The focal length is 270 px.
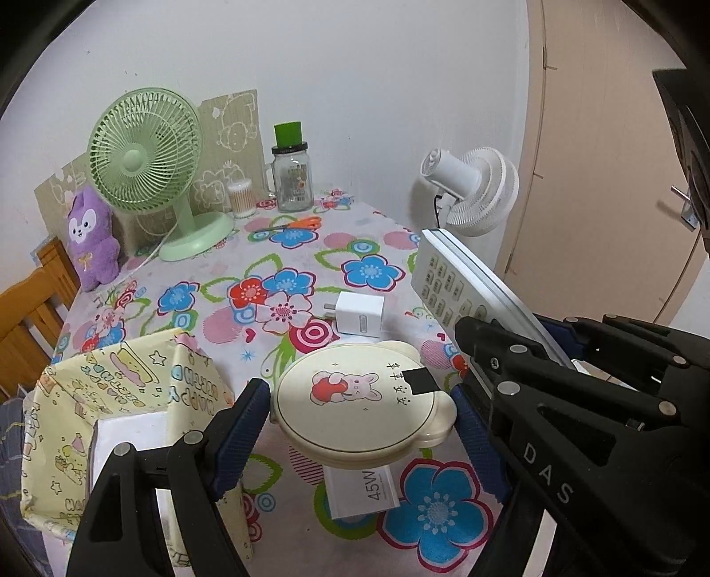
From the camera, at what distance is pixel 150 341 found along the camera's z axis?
0.15 meters

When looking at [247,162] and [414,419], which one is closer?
[414,419]

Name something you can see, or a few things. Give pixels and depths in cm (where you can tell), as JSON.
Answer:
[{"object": "flowered tablecloth", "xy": [275, 248], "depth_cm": 42.2}, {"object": "white charger cube", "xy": [360, 312], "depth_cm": 26.0}, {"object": "remote", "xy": [448, 283], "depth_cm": 14.5}, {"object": "round cream case", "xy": [355, 400], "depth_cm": 11.1}, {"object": "yellow patterned box", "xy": [124, 391]}]

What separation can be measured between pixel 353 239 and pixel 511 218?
40.87 inches

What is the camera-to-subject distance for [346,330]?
28.2 cm

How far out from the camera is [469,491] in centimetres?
16.2

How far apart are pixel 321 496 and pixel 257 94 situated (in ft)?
2.29

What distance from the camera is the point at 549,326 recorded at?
106 mm

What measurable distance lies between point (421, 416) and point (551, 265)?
4.097 feet

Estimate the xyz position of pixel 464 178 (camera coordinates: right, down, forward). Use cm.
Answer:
(29.0, -35.8, 63.7)

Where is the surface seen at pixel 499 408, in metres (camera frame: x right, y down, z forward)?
(0.040, 0.028, 0.066)

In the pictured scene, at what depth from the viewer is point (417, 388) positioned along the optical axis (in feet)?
0.38

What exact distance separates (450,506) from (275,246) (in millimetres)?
422

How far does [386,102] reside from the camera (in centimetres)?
58.0

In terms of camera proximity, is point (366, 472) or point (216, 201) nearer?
point (366, 472)

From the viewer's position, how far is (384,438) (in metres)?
0.09

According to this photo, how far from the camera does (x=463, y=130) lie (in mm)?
739

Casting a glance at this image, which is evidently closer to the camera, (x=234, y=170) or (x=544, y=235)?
(x=234, y=170)
